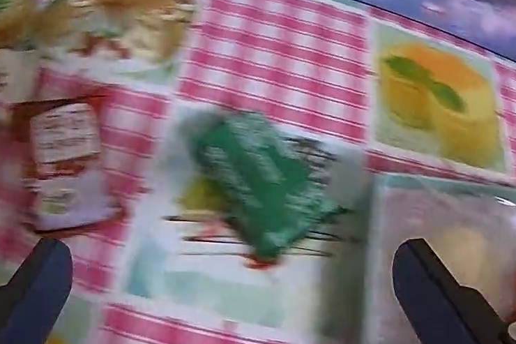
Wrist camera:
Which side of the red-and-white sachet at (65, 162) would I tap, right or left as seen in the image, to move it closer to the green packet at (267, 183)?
left
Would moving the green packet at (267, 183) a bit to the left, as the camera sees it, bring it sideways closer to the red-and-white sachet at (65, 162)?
yes
